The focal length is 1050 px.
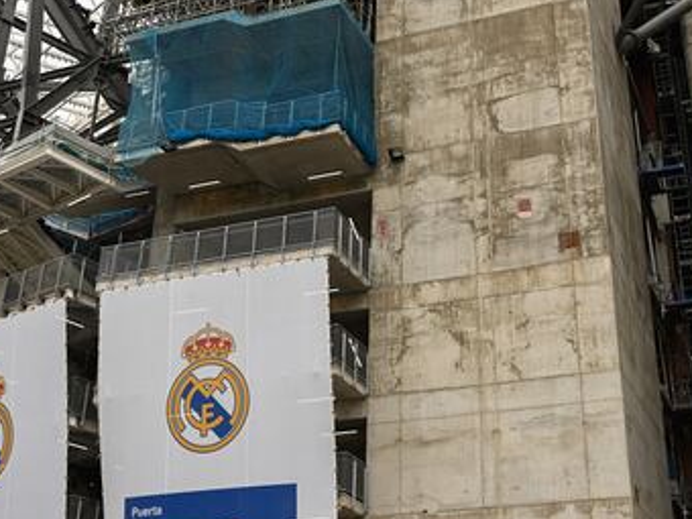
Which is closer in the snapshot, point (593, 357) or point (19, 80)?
point (593, 357)

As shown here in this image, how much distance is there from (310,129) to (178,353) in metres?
7.22

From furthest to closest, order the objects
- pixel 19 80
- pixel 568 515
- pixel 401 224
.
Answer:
pixel 19 80 > pixel 401 224 > pixel 568 515

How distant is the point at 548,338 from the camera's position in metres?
26.9

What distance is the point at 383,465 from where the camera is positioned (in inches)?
1085

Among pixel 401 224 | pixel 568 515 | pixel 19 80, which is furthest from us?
pixel 19 80

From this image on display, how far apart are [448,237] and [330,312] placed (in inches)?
154

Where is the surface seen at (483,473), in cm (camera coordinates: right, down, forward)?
(345, 532, 2625)

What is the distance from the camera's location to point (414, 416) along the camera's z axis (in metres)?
27.7

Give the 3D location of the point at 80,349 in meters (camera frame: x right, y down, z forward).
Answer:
(-8.83, 2.96, 36.07)

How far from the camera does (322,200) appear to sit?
1264 inches

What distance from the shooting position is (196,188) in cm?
3384

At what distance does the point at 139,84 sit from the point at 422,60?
895 cm

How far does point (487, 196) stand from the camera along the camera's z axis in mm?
29301

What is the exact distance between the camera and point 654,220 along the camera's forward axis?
1500 inches

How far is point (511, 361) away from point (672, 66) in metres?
21.6

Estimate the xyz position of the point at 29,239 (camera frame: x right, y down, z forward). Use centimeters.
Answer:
(-1082, -74, 3697)

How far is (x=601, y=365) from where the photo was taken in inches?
1025

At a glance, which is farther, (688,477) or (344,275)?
(688,477)

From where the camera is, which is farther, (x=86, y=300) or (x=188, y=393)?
(x=86, y=300)

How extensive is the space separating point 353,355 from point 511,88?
362 inches

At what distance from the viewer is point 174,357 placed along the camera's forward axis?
93.2 feet

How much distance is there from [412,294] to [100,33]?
16.8 m
